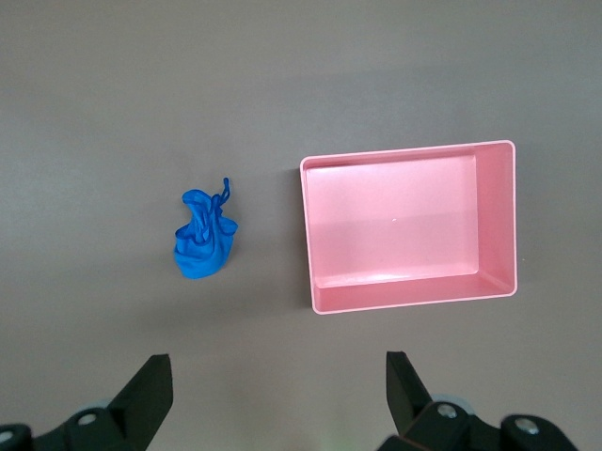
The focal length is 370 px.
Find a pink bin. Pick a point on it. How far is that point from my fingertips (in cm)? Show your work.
Where the fingertips would meet: pixel (279, 359), depth ≈ 16.4 cm
Pink bin: pixel (410, 225), depth ≈ 64.5 cm
Ahead = object depth - fingertip depth = 64.5 - 16.4 = 48.1 cm
Right of the fingertips ≈ 20.1 cm
Down from the fingertips ≈ -6.2 cm
Distance = √(ahead² + right² + down²) = √(48.1² + 20.1² + (-6.2)²) = 52.5 cm
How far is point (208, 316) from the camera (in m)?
0.663
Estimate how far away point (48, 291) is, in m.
0.650
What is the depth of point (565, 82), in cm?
61.8
